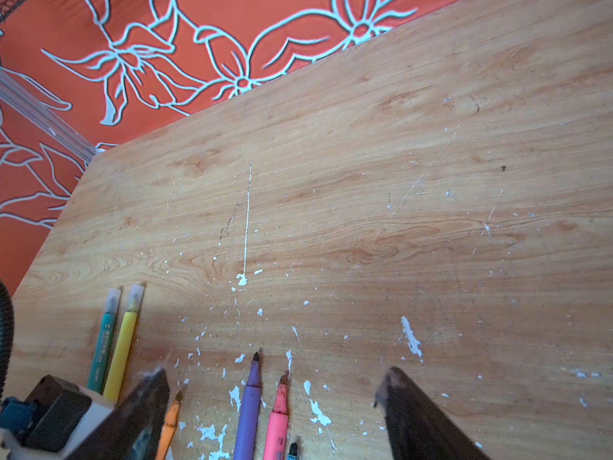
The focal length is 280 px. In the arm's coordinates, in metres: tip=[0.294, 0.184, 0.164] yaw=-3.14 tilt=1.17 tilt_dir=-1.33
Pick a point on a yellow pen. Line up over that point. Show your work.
Yellow pen: at (123, 339)
Where the gripper would land: (370, 413)
Offset right in the image: about -0.279 m
Offset up in the image: about 0.080 m
Image right, in the arm's axes = (cos(yaw), sin(yaw)) = (cos(-3.14), sin(-3.14)) = (-1.000, -0.002)
Image up, in the arm's axes = (-sin(yaw), cos(yaw)) = (0.002, -1.000)
Move = offset right * image right + offset up * image up = -0.279 * (-1.000, -0.002) + 0.080 * (0.002, -1.000) = (0.279, -0.079) m
Goal = tip + move = (0.294, 0.184) + (0.279, -0.079) = (0.573, 0.105) m
Length of the move = sqrt(0.279^2 + (-0.079)^2) = 0.290 m
Lined up before moving (within 0.02 m)? 0.290 >= 0.02, so no
